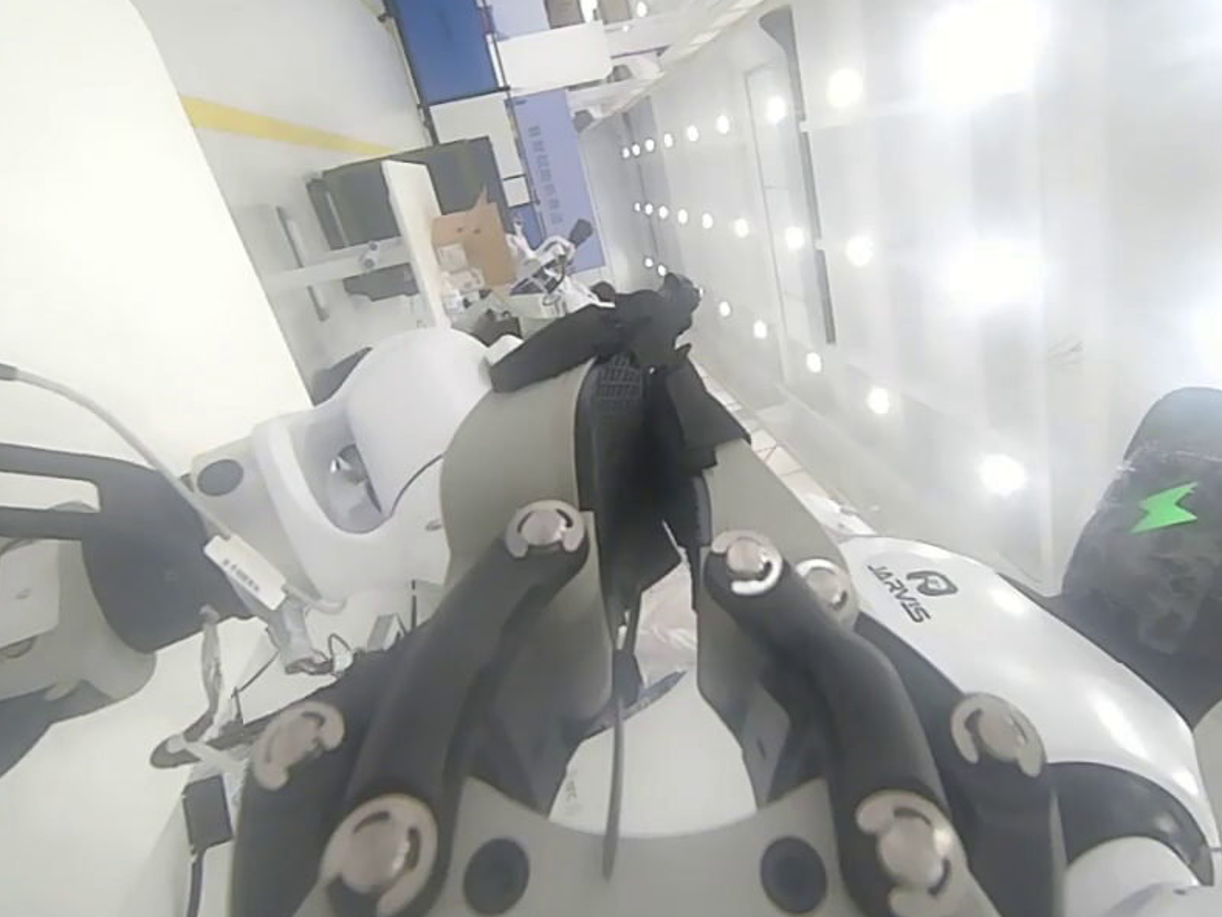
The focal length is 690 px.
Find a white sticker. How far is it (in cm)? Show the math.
Pixel: (243, 561)
Endpoints: (217, 538), (281, 603)
Size in the image = sqrt((281 - 217)^2 + (603 - 538)^2) = 91 px
Physical size ≈ 3.3 cm
Distance from the camera = focal length * physical size / size in the image = 690 * 3.3 / 91 = 25.0 cm
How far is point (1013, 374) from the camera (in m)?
5.307
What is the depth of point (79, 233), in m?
0.543
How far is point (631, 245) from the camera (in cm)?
759.5
